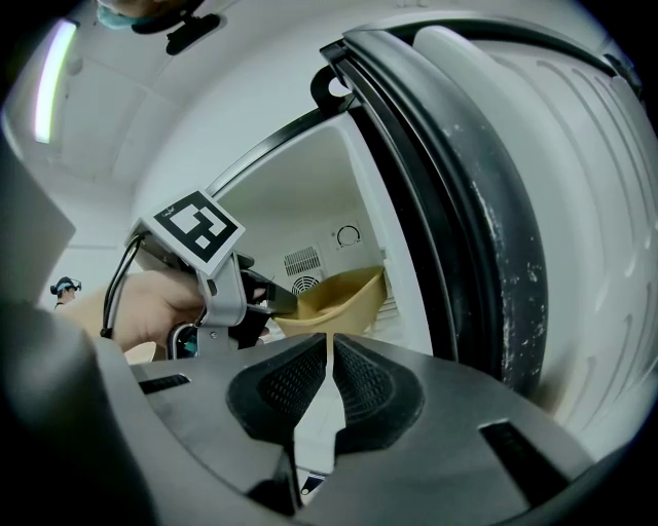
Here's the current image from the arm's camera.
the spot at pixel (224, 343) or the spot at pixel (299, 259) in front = The spot at pixel (224, 343)
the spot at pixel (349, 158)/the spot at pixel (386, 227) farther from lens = The spot at pixel (349, 158)
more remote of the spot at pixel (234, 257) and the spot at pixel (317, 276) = The spot at pixel (317, 276)
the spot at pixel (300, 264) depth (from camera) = 35.8 cm
